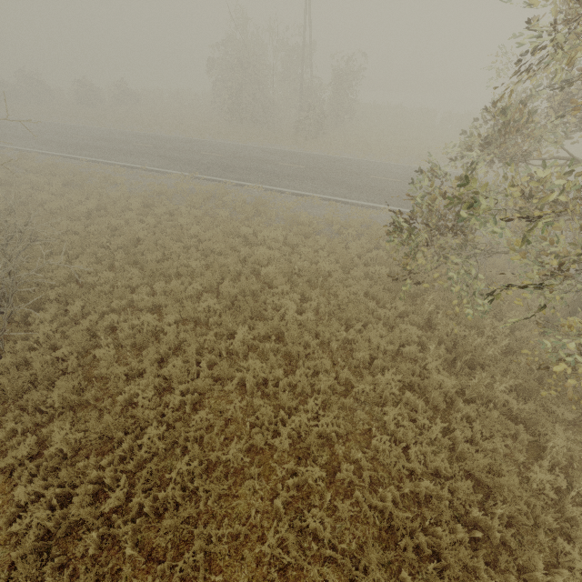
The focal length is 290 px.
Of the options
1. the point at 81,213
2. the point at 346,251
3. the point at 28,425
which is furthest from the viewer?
the point at 81,213

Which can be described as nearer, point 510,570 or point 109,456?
point 510,570

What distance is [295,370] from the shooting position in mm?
7539

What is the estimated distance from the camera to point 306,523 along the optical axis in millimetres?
4887

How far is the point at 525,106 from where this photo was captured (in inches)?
222

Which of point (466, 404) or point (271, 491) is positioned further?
point (466, 404)

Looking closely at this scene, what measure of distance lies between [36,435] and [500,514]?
911cm

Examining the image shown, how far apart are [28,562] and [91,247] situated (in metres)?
9.29

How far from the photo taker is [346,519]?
520cm

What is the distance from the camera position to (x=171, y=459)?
5.89 metres

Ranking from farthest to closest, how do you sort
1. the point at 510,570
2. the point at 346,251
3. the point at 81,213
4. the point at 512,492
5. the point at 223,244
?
the point at 81,213
the point at 223,244
the point at 346,251
the point at 512,492
the point at 510,570

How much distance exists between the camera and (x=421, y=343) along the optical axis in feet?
27.0

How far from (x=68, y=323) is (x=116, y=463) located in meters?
4.95

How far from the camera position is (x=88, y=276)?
9.88m

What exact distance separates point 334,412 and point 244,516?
8.54 feet

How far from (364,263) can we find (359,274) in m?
1.05

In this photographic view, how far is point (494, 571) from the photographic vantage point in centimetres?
452

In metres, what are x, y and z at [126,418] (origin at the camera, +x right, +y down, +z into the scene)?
(-3.67, 2.86, 6.50)

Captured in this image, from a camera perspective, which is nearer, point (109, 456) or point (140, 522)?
point (140, 522)

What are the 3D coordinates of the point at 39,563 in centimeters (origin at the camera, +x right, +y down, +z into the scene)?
(-388, 420, 449)

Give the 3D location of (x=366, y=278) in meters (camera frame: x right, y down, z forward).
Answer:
(2.71, -0.44, 10.49)

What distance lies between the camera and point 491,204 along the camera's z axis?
4.06 m
